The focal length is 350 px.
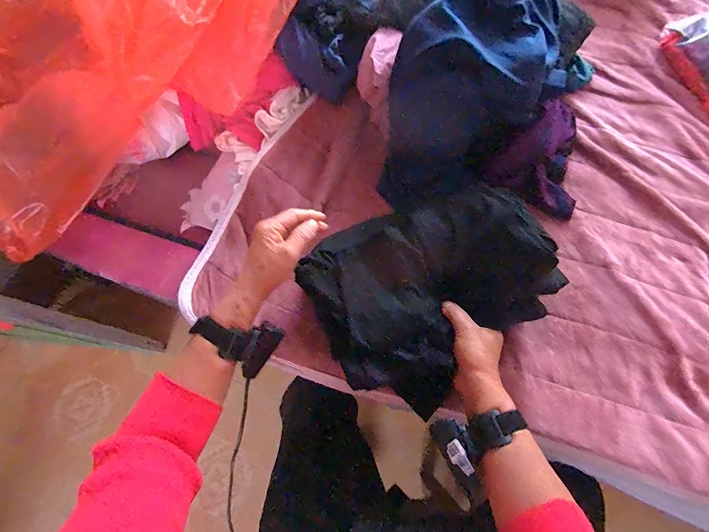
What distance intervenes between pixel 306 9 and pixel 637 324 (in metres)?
0.72

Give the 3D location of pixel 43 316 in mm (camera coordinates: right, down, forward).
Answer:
(-683, 110, 778)

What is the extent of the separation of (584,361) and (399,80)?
1.658 ft

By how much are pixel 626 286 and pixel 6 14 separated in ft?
3.69

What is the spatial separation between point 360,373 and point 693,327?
47.0 centimetres

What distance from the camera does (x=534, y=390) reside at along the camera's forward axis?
48.5 cm

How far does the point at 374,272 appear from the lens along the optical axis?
48.0 cm

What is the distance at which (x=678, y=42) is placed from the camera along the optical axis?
26.55 inches

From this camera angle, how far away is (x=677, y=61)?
66.8cm

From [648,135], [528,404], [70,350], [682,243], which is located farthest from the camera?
[70,350]

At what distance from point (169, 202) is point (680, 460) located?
91.7 centimetres

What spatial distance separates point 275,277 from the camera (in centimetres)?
41.8

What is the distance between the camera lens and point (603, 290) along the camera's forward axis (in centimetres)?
52.5

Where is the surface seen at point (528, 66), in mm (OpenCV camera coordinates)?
(241, -276, 490)

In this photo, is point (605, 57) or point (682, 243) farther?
point (605, 57)

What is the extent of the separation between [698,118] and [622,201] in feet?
0.83

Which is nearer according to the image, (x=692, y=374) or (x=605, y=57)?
(x=692, y=374)

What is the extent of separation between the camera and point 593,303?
0.52 m

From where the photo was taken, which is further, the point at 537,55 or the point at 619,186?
the point at 619,186

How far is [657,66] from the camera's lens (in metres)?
0.68

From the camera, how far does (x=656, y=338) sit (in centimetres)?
49.9

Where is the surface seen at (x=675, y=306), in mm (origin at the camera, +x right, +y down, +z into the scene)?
(459, 59, 506)

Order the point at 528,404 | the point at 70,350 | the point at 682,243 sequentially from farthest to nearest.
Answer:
the point at 70,350 → the point at 682,243 → the point at 528,404
